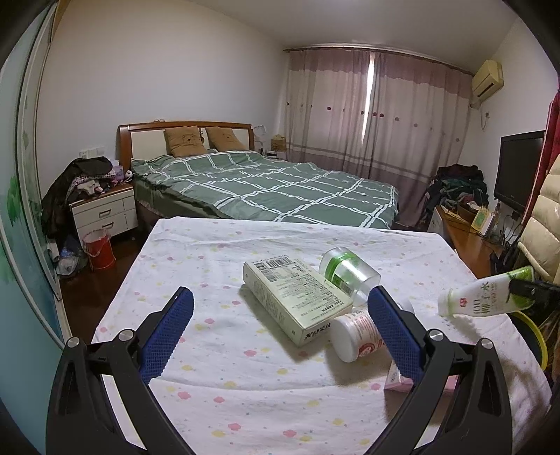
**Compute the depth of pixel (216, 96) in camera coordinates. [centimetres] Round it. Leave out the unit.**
225

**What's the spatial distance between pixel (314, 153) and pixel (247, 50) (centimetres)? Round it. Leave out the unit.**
192

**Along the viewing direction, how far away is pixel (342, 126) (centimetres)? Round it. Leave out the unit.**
281

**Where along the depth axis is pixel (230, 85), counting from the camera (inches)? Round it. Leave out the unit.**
93

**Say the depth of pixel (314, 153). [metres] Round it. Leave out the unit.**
3.15

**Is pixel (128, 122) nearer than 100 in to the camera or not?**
Yes.

